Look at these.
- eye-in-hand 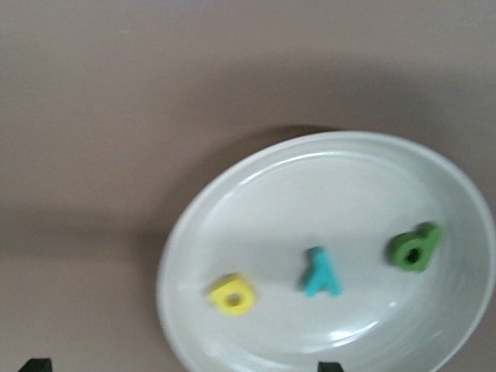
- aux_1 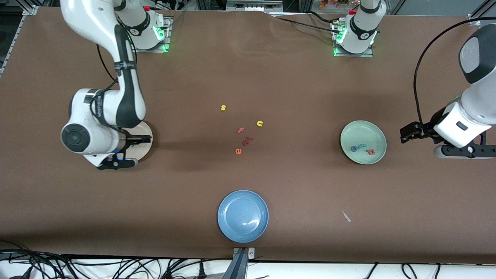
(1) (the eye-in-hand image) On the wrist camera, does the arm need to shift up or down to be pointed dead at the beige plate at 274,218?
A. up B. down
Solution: A
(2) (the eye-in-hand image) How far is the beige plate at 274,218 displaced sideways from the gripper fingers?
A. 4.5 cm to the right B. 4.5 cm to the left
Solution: A
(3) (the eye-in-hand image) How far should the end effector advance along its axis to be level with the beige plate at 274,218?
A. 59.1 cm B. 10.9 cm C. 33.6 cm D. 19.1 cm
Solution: B
